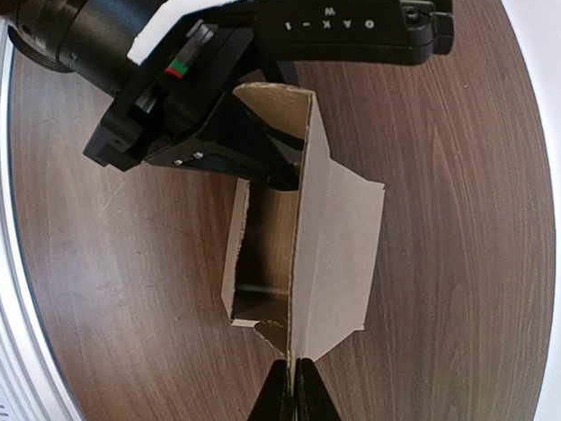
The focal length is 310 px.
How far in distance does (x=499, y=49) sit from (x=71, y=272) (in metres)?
0.587

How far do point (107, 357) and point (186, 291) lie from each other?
0.336 feet

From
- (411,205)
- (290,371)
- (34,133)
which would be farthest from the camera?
(411,205)

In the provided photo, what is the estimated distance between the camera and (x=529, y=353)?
32.3 centimetres

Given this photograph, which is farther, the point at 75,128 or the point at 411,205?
the point at 411,205

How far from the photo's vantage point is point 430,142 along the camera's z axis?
28.9 cm

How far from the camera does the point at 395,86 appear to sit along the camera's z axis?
283mm

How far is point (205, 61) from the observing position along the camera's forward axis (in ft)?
0.340

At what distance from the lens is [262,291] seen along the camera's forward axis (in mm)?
232

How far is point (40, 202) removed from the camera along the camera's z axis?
8.17 inches

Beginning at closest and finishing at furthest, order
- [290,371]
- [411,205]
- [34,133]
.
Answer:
[290,371] → [34,133] → [411,205]

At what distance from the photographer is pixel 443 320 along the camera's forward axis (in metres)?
0.288

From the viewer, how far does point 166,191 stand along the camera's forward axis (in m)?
0.233

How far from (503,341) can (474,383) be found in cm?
7.1

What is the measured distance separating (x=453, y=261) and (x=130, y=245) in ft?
1.040

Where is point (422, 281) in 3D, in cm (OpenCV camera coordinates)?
(14.5, 7.2, 28.3)

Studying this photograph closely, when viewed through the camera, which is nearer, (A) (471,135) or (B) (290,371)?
(B) (290,371)

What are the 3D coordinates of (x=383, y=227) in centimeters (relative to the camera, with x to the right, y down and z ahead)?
(9.6, 1.6, 27.4)

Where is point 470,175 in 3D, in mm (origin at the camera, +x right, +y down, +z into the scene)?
(216, -39, 299)

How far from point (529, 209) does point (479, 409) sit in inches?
11.49

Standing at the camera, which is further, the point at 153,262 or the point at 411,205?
the point at 411,205

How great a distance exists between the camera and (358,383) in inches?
10.54

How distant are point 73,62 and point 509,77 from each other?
1.623ft
